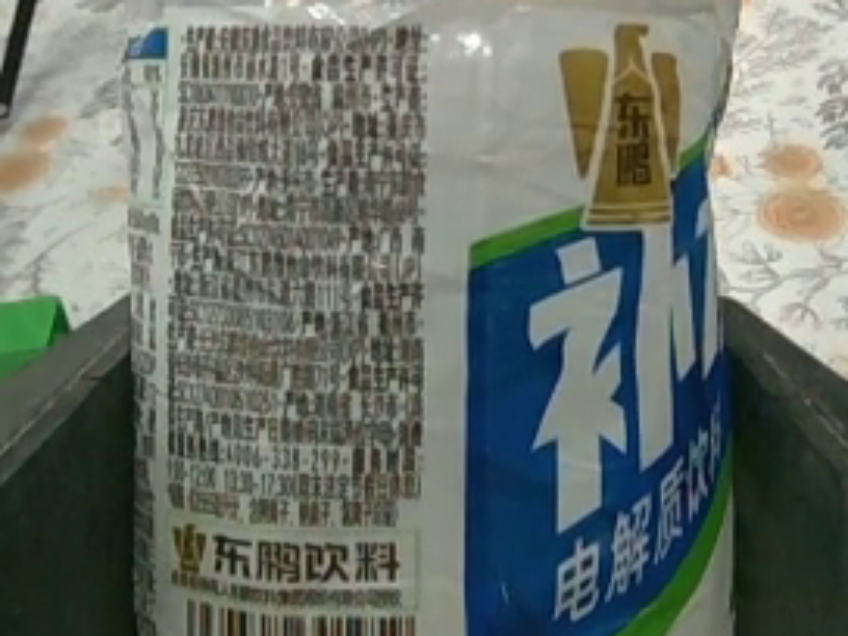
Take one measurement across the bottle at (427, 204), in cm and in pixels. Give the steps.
Actual size ≈ 5.3 cm
Edges: (135, 204), (706, 204)
Size in the image = 706 - 135 = 571 px
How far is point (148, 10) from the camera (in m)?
0.114
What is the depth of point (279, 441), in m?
0.105
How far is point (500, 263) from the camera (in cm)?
10.4
